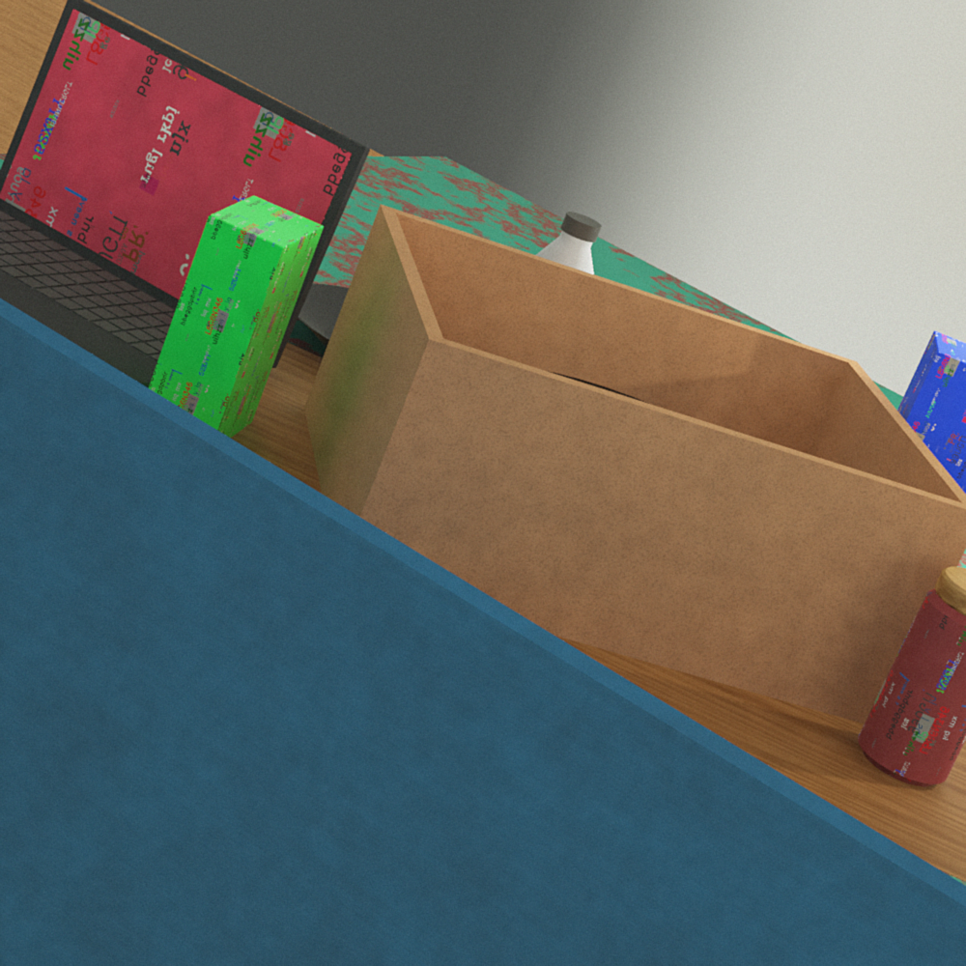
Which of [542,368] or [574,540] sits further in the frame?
[542,368]

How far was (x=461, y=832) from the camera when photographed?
1.16 meters

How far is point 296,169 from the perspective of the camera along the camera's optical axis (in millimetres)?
1870

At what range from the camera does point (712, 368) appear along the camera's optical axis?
6.168 feet

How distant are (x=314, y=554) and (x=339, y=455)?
506 millimetres

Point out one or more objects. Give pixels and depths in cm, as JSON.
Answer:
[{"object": "box", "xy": [235, 312], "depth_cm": 166.1}]

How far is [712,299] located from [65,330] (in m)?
1.08

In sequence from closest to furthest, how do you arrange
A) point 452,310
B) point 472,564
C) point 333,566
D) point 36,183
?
point 333,566 → point 472,564 → point 452,310 → point 36,183

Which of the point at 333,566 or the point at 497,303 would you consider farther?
the point at 497,303

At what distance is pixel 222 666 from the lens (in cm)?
121.8

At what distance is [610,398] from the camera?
1563 millimetres

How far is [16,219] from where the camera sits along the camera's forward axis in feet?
6.50

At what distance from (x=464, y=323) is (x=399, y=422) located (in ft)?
0.99

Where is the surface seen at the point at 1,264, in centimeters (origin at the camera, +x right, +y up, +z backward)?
(-36.9, 16.7, -186.1)

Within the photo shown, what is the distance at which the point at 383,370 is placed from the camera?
163.1 centimetres

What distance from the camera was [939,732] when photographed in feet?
5.24

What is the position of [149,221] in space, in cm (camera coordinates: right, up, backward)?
(-26.5, 20.7, -192.8)

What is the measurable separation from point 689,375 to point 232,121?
407mm
